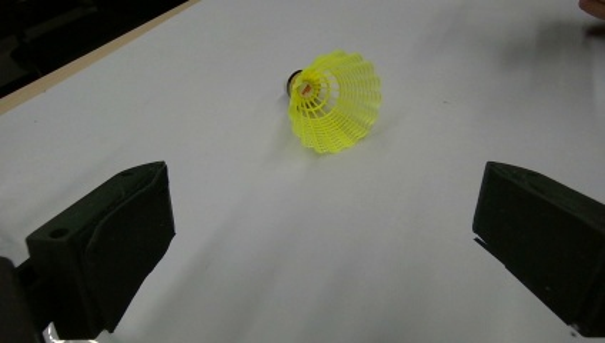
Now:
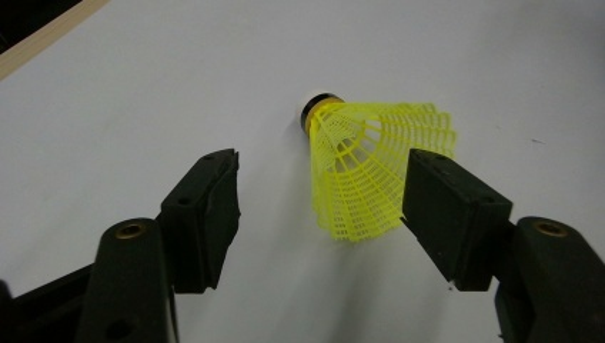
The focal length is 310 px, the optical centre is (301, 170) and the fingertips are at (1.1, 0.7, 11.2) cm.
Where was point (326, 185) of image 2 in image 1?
[302, 124]
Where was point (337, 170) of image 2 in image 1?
[310, 117]
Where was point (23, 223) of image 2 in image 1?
[86, 153]
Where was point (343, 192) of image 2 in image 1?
[313, 129]
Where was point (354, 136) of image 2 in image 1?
[322, 97]
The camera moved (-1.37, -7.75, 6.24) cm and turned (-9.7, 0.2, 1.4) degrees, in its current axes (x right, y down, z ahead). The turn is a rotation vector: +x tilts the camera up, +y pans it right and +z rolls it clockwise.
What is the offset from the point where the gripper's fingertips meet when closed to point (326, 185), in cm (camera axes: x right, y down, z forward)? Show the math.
In image 1: (302, 124)
Lens distortion: small
Without the rotation = (302, 124) rotated by (9.7, -0.2, -1.4) degrees = (299, 68)
Shift in y = 68 - 185 = -117 px
Pixels from centre = 68 - 170 = -102 px
Depth = (focal length * move down - pixels from centre * move ahead) / shift = (310 * (-7.75) - (-102) * 6.24) / (-117) = (-2402.5 - (-636.48)) / (-117) = -1766.02 / (-117) = 15.1 cm
Right of the camera = (x - centre x) * depth / focal length = (326 - 301) * 15.1 / 310 = 1.2 cm
Down from the camera = (y - centre y) * depth / focal length = (185 - 170) * 15.1 / 310 = 0.7 cm
From the fingertips = (right, down, depth) - fingertips = (1.2, 0.7, 15.1) - (1.1, 0.7, 11.2) = (0.1, 0.0, 3.9) cm
Between the fingers? no
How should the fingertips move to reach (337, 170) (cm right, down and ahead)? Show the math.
In image 1: (310, 117)
Lens distortion: small
Without the rotation = (310, 117) rotated by (9.7, -0.2, -1.4) degrees = (307, 61)
Shift in y = 61 - 170 = -109 px
Pixels from centre = 61 - 170 = -109 px
Depth = (focal length * move down - pixels from centre * move ahead) / shift = (310 * (-7.75) - (-109) * 6.24) / (-109) = (-2402.5 - (-680.16)) / (-109) = -1722.34 / (-109) = 15.8 cm
Right of the camera = (x - centre x) * depth / focal length = (337 - 301) * 15.8 / 310 = 1.8 cm
Down from the camera = (y - centre y) * depth / focal length = (170 - 170) * 15.8 / 310 = 0.0 cm
From the fingertips = (right, down, depth) - fingertips = (1.8, 0.0, 15.8) - (1.1, 0.7, 11.2) = (0.7, -0.7, 4.6) cm
Between the fingers? no
